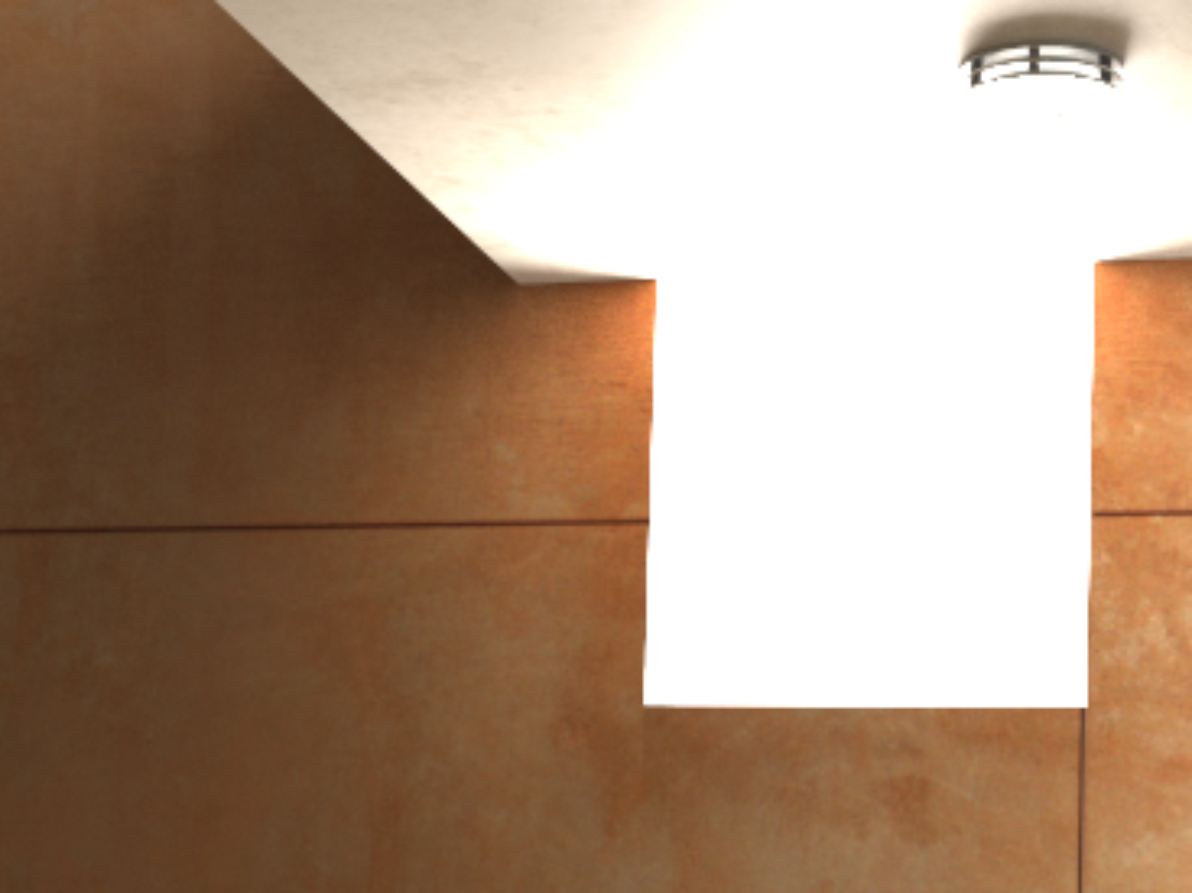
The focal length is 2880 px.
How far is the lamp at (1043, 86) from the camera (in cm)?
309.3
